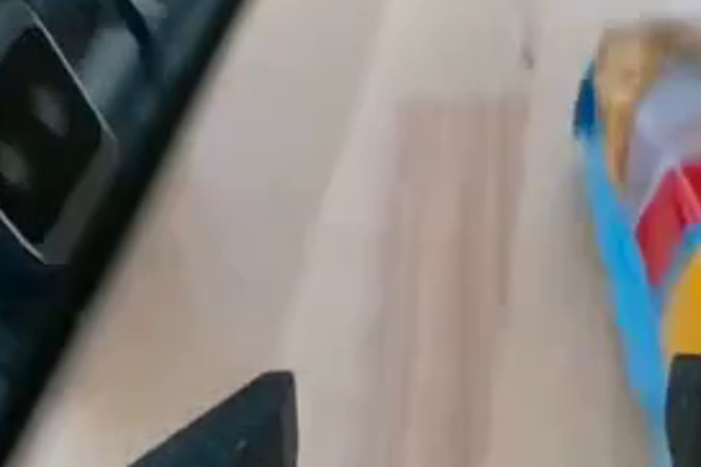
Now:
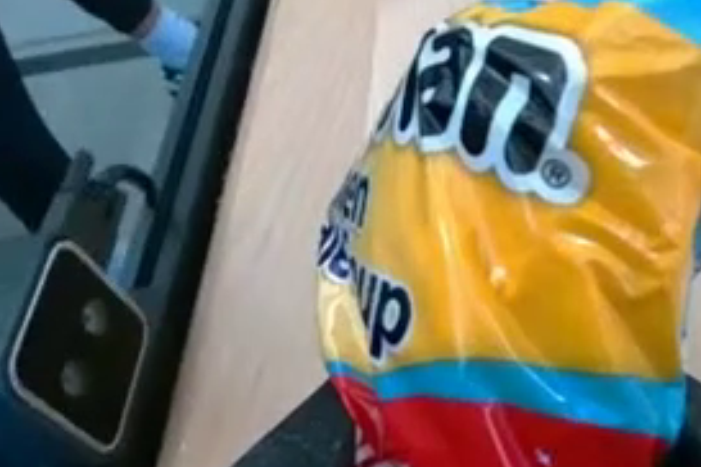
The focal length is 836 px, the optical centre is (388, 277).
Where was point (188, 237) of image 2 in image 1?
[170, 94]
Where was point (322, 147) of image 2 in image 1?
[335, 22]
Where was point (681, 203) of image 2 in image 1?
moved
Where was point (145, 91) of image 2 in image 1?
hidden
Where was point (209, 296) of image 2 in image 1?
[187, 144]
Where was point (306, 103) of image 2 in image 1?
out of view
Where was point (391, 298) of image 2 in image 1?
moved
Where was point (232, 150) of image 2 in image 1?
[240, 18]
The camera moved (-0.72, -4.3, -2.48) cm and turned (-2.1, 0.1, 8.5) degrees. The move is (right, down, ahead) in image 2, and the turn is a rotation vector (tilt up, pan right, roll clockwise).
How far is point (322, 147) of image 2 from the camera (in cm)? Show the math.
In image 1: (335, 22)
Lens distortion: small
Without the rotation = (335, 22) rotated by (2.1, -0.1, -8.5) degrees = (293, -1)
Parallax in y = -1 − 147 = -148 px
Pixels from centre = -1 − 277 = -278 px
Depth = (focal length × move down − pixels from centre × move ahead) / parallax = (836 × (-4.3) − (-278) × (-2.48)) / (-148) = (-3594.8 − 689.44) / (-148) = -4284.24 / (-148) = 28.9 cm
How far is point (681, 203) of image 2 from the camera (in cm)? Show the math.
In image 1: it moved, so can't triangulate
Estimated depth ≈ 7.9 cm
